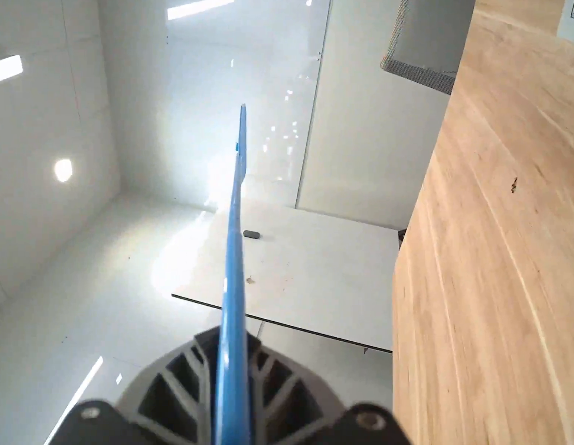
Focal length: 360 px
Can you measure the surface at (302, 175) to the surface at (220, 285) in meters?
=> ~1.29 m
What's the camera's distance to the surface at (506, 263) in meters?
=> ~0.50 m
Depth to the surface at (447, 85), please. (in meters)
=> ~1.16 m
Taking depth into account, what's the distance between the surface at (251, 306) and the surface at (336, 16) in meters?
=> ~2.01 m
Which is the closer of the two, the surface at (220, 285) or the surface at (302, 175)?
=> the surface at (220, 285)
What depth does the camera see the surface at (336, 16) at in meters?
=> ~2.45 m
